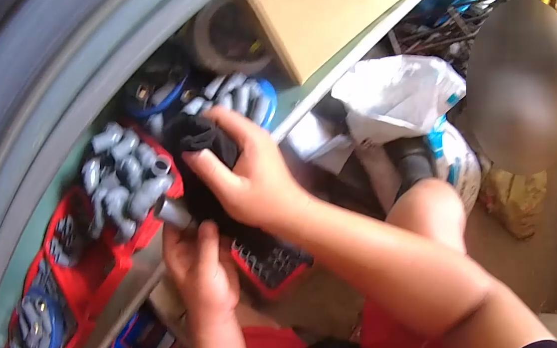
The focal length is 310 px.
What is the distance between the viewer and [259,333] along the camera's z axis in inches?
26.78

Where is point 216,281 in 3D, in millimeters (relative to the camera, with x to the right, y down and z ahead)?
(-67, 113, 309)

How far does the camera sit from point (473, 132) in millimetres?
985

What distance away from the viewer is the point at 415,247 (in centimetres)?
27.9

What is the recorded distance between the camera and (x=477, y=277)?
0.257m

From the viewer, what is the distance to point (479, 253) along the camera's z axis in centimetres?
99.1

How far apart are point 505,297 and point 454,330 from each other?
0.223 ft

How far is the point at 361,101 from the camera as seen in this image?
0.745m

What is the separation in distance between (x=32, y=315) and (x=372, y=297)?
0.682 metres

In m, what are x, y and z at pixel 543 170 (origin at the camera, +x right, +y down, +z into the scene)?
(1.048, -0.044, 0.883)

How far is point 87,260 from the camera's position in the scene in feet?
2.037

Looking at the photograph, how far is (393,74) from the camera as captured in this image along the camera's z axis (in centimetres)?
75.4

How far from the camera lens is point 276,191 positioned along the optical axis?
282 millimetres

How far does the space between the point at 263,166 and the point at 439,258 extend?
0.646ft

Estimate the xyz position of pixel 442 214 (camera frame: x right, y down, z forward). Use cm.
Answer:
(22.2, 5.2, 37.2)

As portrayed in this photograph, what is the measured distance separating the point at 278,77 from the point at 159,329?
0.848m
